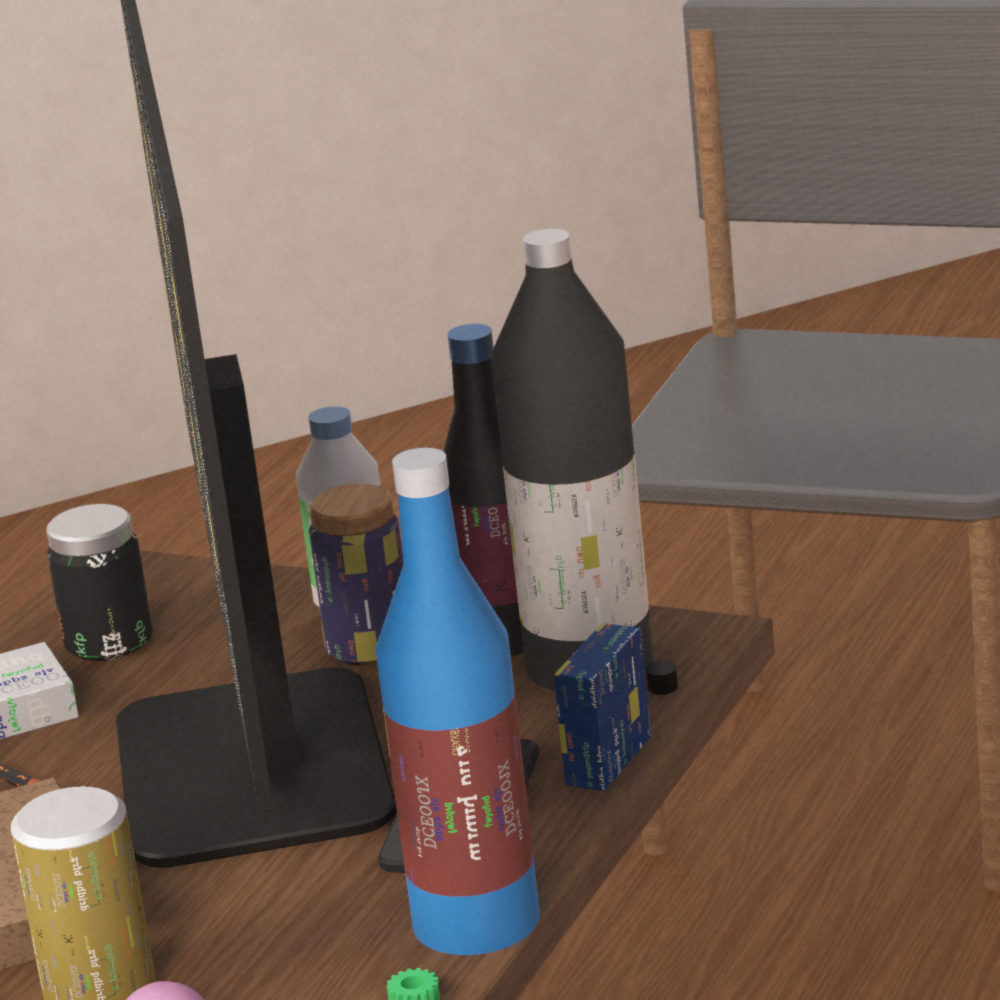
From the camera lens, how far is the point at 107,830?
5.740 feet

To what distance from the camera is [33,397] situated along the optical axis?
14.434 feet

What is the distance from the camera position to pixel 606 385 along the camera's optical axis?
2.01m

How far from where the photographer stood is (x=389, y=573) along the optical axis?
2137mm

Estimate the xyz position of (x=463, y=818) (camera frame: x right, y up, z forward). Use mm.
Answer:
(-21, -182, 1775)

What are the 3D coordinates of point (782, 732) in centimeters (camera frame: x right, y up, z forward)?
(33.1, -27.2, 363.7)

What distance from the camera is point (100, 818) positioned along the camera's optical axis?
1.76 metres

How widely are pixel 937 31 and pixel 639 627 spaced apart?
140.5cm

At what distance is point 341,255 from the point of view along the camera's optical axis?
14.847 feet

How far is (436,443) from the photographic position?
4.52m

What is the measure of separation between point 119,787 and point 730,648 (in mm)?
427

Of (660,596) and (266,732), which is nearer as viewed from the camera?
(266,732)

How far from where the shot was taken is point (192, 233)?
4.42 m

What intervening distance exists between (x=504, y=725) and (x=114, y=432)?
276.8 cm

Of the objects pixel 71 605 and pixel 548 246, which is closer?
pixel 548 246

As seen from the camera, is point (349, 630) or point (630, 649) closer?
point (630, 649)

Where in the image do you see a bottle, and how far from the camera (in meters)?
(567, 463), 2.023 meters

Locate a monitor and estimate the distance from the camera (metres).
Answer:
(202,727), 2.083 metres

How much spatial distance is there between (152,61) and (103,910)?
8.822 ft
